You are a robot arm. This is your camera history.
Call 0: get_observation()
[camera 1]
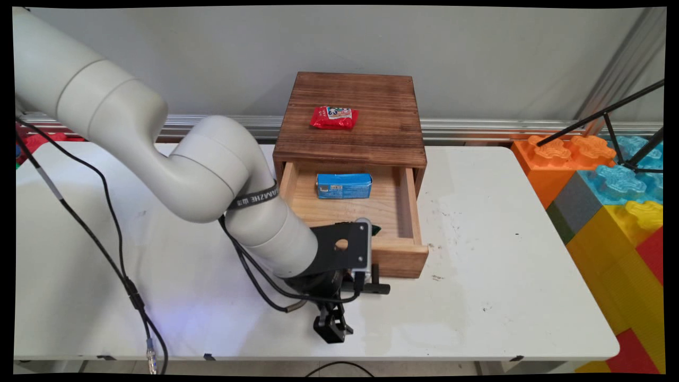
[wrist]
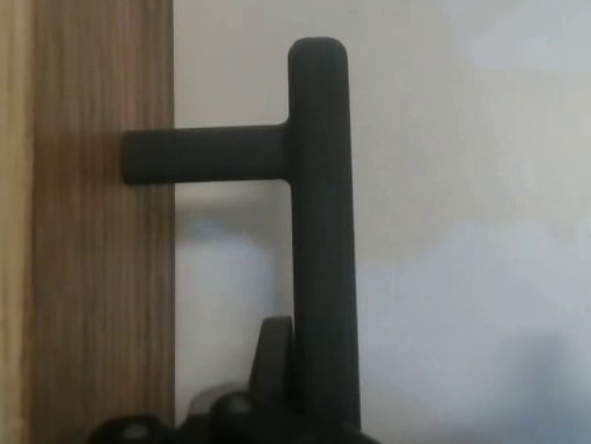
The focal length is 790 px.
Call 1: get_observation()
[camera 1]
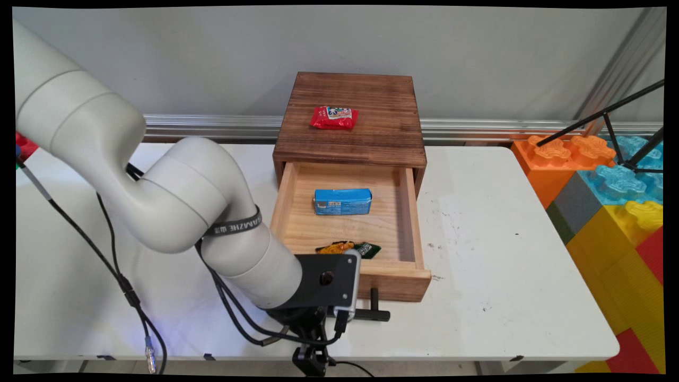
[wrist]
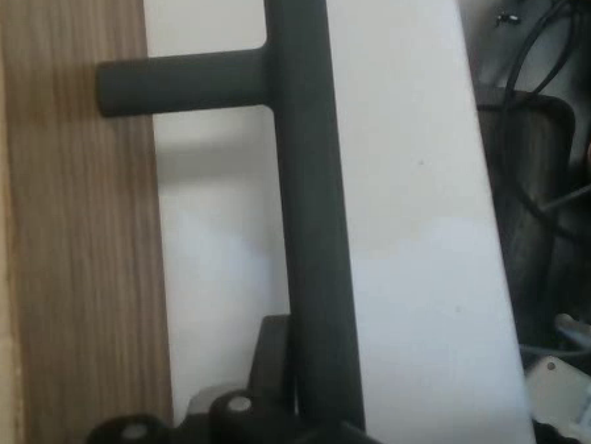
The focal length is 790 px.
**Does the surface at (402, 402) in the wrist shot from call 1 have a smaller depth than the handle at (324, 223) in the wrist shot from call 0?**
no

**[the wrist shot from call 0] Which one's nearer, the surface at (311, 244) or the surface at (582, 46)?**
the surface at (311, 244)

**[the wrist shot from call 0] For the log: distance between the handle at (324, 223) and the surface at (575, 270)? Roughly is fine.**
123 mm

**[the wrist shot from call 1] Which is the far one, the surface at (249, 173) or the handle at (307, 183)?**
the surface at (249, 173)

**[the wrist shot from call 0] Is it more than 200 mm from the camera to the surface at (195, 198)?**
yes

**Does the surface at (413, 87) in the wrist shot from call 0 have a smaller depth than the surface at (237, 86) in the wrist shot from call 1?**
no

